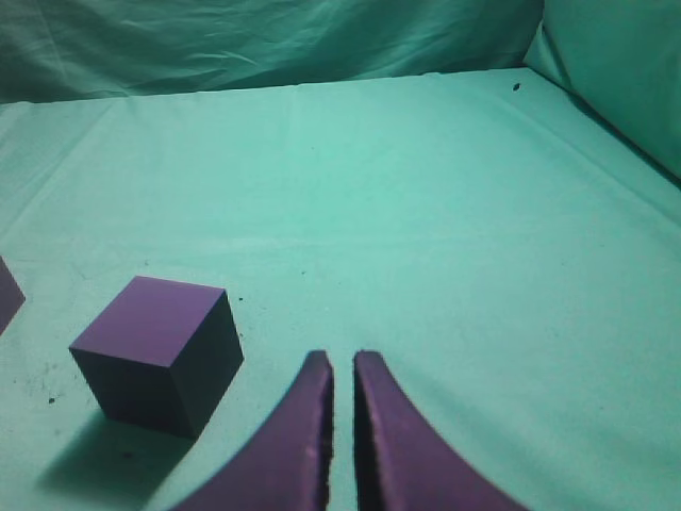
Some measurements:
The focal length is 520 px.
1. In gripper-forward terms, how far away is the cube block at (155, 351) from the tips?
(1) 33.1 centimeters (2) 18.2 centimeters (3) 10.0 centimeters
(3) 10.0 centimeters
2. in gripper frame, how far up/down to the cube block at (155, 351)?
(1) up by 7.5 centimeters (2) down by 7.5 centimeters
(2) down by 7.5 centimeters
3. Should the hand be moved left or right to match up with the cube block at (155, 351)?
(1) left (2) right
(1) left
